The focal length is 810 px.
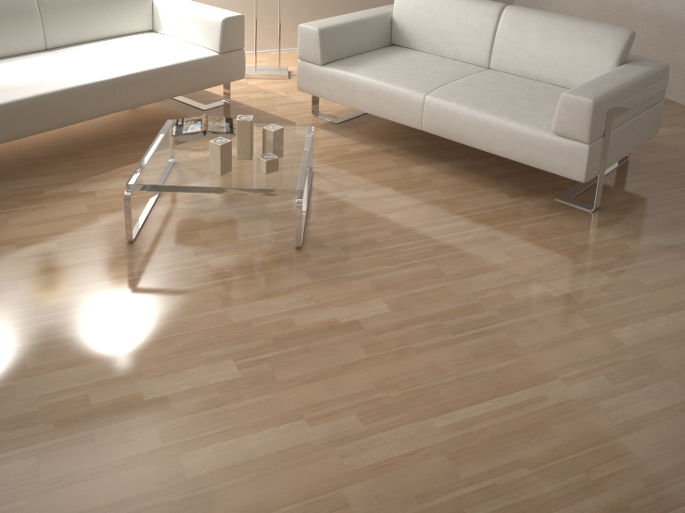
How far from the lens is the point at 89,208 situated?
3597 mm

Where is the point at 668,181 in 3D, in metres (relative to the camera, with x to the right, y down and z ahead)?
(1.65, -0.37, 4.05)

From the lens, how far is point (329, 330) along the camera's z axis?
2.88 m

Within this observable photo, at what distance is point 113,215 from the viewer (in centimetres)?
355

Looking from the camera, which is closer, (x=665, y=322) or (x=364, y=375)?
(x=364, y=375)

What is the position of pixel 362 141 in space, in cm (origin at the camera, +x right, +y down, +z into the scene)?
(11, -62, 439)

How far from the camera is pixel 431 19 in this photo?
14.7 ft

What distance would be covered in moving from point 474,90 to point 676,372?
1775 mm

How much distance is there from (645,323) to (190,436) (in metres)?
1.61

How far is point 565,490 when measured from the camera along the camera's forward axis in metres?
2.29

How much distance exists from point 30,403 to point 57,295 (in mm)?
568

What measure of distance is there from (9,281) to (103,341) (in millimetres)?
549

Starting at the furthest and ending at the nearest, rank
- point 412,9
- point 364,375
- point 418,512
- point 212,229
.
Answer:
point 412,9, point 212,229, point 364,375, point 418,512

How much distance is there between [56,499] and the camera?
7.31ft

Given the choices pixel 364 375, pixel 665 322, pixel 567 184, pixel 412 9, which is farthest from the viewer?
pixel 412 9

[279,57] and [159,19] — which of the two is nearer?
[159,19]

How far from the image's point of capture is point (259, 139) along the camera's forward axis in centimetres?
370

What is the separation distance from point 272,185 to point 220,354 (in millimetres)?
795

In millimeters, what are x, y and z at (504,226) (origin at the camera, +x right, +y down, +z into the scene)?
(710, -130, 3574)

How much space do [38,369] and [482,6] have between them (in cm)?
290

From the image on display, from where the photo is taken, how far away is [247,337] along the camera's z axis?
283 centimetres

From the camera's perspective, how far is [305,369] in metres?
2.69
